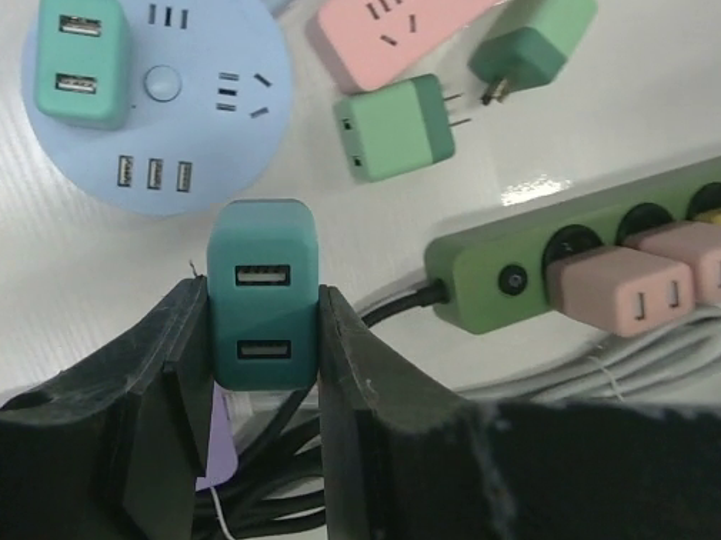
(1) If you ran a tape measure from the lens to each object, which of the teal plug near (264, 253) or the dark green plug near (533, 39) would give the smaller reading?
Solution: the teal plug
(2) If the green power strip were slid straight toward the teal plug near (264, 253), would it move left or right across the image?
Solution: left
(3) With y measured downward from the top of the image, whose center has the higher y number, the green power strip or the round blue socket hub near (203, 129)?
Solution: the green power strip
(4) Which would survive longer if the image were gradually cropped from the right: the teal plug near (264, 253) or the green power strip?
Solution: the teal plug
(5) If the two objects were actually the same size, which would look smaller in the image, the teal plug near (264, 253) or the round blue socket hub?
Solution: the round blue socket hub
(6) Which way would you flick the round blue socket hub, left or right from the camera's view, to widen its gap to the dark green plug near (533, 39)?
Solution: left
